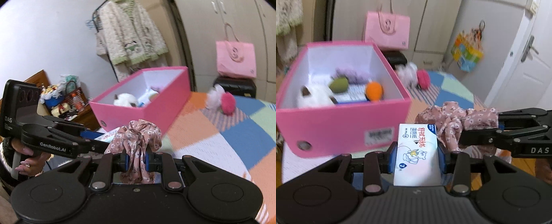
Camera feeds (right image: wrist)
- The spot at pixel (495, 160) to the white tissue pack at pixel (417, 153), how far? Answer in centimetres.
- 6.8 centimetres.
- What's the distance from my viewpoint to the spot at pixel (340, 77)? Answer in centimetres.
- 33.2 centimetres.
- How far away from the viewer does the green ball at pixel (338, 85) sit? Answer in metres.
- 0.326 metres.
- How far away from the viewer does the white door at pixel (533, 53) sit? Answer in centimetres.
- 79.4 centimetres.
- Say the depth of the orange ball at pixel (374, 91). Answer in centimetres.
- 31.6 centimetres.
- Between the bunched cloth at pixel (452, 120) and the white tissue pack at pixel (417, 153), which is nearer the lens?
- The white tissue pack.
